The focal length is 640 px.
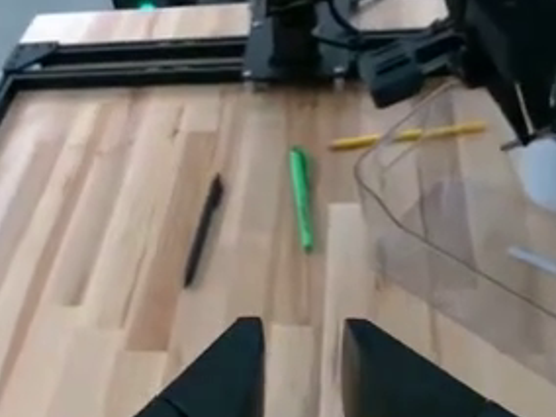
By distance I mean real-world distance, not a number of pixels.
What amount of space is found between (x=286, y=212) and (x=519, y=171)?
0.780ft

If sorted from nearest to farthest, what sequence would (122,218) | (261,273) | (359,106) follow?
1. (261,273)
2. (122,218)
3. (359,106)

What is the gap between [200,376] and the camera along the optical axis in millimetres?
80

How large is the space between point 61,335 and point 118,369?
0.228 feet

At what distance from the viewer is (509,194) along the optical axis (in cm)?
62.9

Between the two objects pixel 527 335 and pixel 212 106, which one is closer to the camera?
pixel 527 335

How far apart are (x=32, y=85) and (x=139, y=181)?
253 millimetres

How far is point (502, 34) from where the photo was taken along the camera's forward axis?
1.099 ft

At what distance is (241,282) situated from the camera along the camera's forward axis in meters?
0.583

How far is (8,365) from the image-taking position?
21.39 inches

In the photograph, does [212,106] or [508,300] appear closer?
[508,300]

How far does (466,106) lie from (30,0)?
8.810 ft

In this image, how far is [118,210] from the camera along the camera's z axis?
66.3 cm

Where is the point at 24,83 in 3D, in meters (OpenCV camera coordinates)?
(-0.332, -0.163, 0.824)

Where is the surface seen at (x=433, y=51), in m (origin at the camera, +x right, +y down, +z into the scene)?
(0.094, -0.095, 0.396)

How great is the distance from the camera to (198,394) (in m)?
0.075

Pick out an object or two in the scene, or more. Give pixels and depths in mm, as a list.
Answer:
- green pen [300,194]: 643 mm

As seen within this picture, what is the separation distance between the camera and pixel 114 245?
629mm
